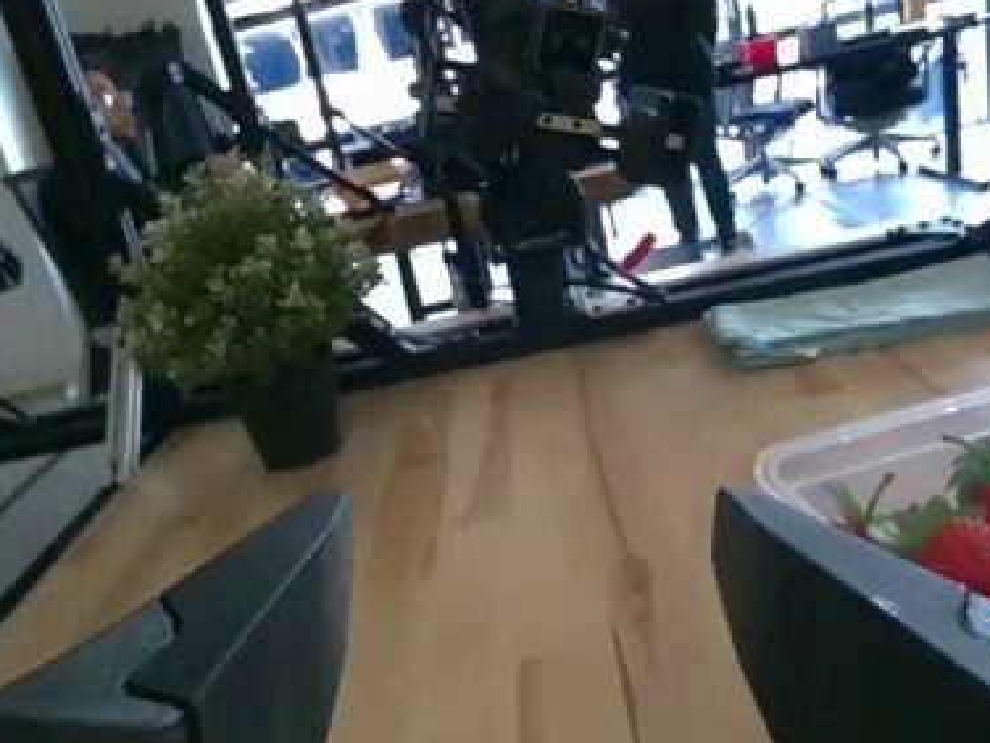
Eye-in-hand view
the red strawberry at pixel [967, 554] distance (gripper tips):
10 in
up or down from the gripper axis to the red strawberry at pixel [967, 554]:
down
